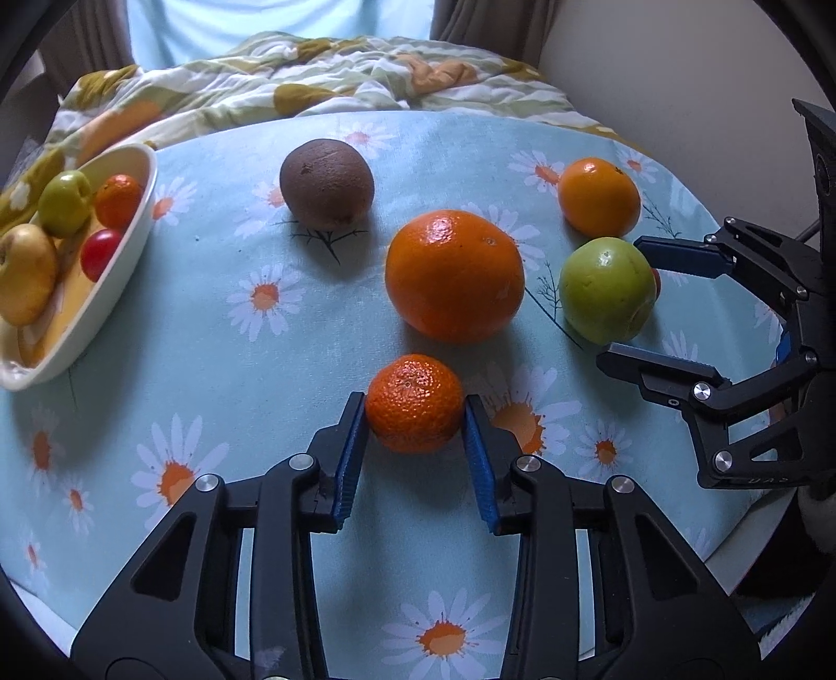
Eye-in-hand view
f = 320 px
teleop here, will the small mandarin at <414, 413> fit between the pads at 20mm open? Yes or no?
no

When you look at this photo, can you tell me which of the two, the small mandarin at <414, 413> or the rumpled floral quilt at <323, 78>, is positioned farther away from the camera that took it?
the rumpled floral quilt

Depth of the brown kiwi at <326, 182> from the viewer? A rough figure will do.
14cm

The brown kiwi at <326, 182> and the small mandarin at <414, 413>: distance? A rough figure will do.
11cm

